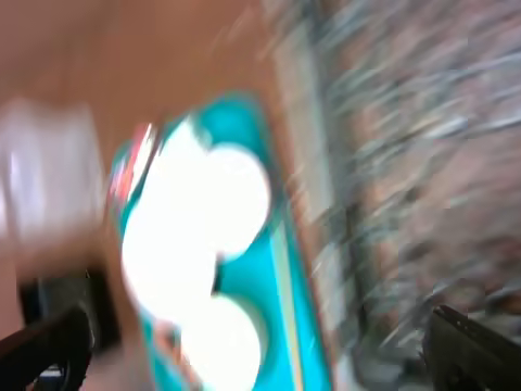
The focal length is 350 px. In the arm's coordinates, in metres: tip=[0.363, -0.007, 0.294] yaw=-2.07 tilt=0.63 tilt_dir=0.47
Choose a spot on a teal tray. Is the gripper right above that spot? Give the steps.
Teal tray: pixel (231, 120)
Spot straight below the gripper: (410, 208)
Offset right in the picture ≈ -0.222 m
Offset up in the picture ≈ 0.099 m
Picture right, in the arm's axes = (cos(yaw), sin(yaw)) = (cos(-2.07), sin(-2.07)) = (-0.479, -0.878)
Picture up, in the arm's axes = (-sin(yaw), cos(yaw)) = (0.878, -0.479)
Move = offset right · picture right + offset up · picture up = -0.222 · (-0.479, -0.878) + 0.099 · (0.878, -0.479) = (0.193, 0.147) m
New position = tip + move = (0.363, -0.007) + (0.193, 0.147) = (0.556, 0.140) m
Length of the move = √(0.193² + 0.147²) = 0.243 m
Lined up (within 0.02 m)? 0.243 ≥ 0.02, so no
